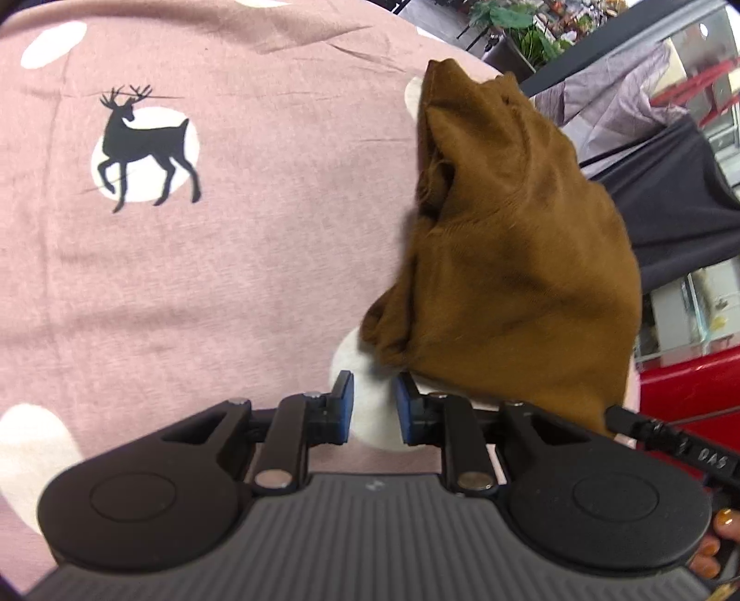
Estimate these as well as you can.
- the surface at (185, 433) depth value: 8 centimeters
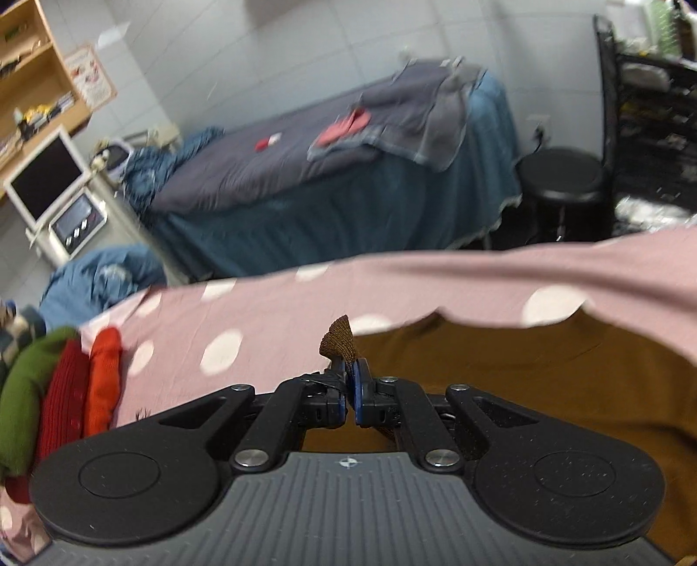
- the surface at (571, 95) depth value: 77 centimeters
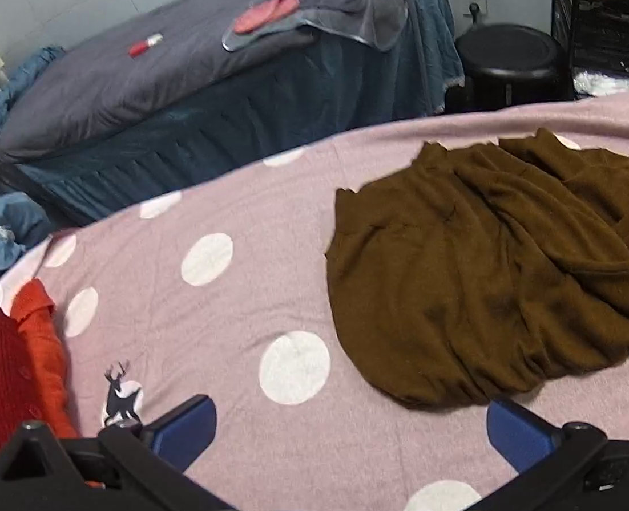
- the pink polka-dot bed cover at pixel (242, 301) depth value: 40 centimeters
